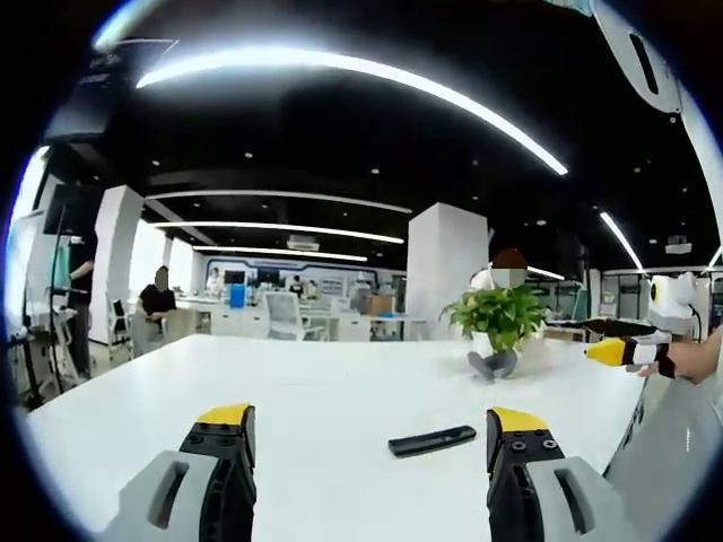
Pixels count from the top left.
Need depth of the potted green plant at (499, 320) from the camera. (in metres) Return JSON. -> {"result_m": 0.69}
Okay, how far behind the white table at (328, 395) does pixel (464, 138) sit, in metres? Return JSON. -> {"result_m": 1.39}
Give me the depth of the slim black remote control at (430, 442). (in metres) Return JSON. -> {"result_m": 0.31}
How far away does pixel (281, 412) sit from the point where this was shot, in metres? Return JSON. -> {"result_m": 0.39}
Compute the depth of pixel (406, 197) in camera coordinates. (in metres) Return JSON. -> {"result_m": 3.14}
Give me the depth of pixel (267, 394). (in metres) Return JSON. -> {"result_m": 0.46}
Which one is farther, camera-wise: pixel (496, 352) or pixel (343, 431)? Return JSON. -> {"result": "pixel (496, 352)"}
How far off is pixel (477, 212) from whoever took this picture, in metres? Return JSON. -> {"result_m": 3.32}
